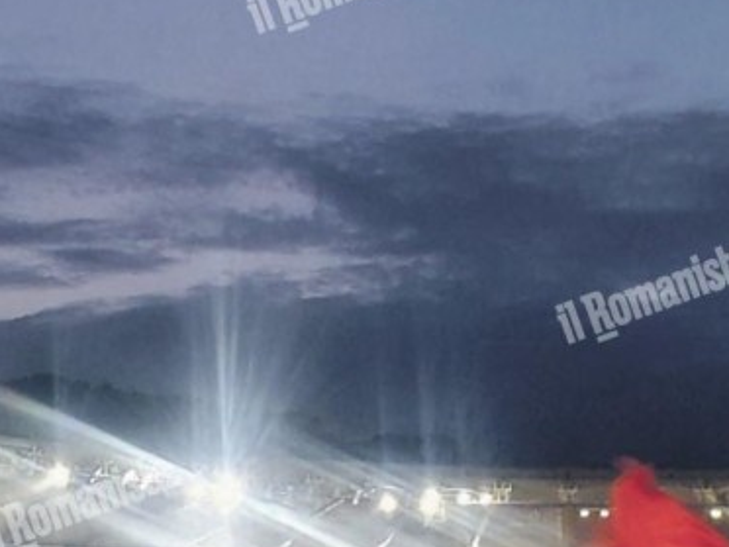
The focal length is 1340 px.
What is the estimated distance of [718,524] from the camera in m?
27.8

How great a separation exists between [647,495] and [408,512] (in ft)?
85.7

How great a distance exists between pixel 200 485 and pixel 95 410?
20970 millimetres

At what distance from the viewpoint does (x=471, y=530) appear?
30215mm

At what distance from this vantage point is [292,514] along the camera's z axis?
28452 millimetres

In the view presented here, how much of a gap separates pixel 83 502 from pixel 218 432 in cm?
455

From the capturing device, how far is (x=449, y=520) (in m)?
30.4

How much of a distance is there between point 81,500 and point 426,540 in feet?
24.4

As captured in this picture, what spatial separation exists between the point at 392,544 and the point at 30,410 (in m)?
12.4

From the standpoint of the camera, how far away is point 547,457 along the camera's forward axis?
63.7 m

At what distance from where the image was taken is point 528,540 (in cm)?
2975

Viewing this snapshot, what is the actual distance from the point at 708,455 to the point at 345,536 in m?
39.4

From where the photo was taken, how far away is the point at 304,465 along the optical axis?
2941 centimetres

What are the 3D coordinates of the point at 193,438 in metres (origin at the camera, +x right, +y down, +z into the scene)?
(-4.09, 3.91, 31.77)

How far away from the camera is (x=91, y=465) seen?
2875 centimetres

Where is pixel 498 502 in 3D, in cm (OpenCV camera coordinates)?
(274, 476, 2871)

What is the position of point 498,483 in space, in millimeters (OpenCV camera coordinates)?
(2719, 4317, 28445)

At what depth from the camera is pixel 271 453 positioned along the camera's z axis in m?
30.5
